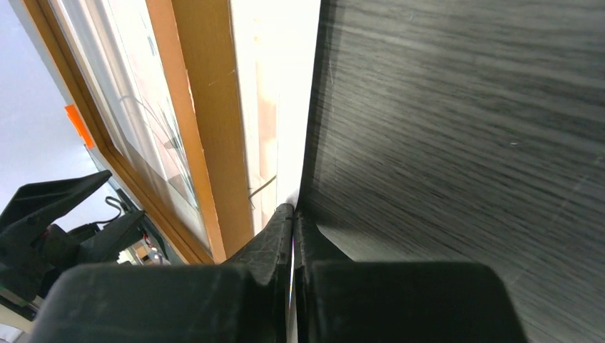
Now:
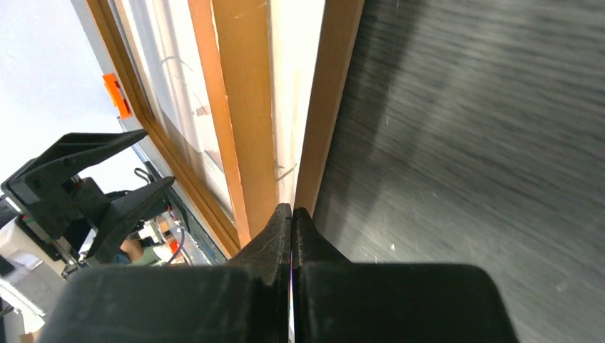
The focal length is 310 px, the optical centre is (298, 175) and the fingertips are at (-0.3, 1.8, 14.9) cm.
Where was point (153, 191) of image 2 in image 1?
[125, 228]
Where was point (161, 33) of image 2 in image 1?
[115, 75]
